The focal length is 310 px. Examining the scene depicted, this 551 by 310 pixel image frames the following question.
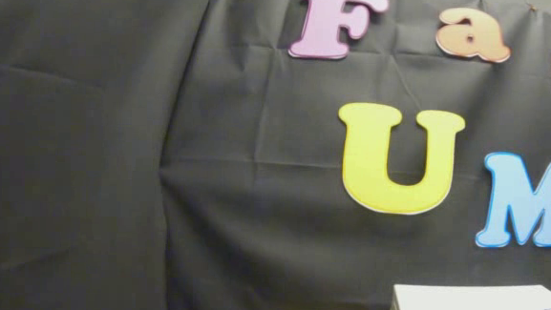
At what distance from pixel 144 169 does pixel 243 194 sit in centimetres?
28.9

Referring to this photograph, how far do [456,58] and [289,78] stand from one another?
52.1 centimetres

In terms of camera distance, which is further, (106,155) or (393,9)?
(393,9)

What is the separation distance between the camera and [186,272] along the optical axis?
0.821 meters

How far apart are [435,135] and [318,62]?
0.419 meters

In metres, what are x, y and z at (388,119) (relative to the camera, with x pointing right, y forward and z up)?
(0.301, 0.789, 0.116)

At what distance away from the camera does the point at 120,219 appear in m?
0.683

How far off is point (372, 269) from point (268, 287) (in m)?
0.293

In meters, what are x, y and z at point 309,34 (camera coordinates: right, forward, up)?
(0.084, 0.914, 0.441)

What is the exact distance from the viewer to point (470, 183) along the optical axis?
707mm

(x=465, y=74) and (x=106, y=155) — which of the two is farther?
(x=465, y=74)

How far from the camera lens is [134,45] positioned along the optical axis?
0.740m

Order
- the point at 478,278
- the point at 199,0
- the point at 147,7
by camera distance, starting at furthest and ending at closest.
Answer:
the point at 199,0, the point at 147,7, the point at 478,278

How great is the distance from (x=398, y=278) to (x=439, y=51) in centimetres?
78.7

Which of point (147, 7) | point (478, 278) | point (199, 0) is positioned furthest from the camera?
point (199, 0)

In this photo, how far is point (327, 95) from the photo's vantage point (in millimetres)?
842

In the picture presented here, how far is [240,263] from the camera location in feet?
2.590

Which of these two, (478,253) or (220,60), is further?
(220,60)

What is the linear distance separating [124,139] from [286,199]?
1.528 ft

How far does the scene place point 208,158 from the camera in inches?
33.60

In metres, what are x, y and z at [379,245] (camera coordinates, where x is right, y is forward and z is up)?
(0.264, 0.723, -0.267)

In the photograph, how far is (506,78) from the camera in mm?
732

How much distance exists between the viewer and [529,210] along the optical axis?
64.9 cm
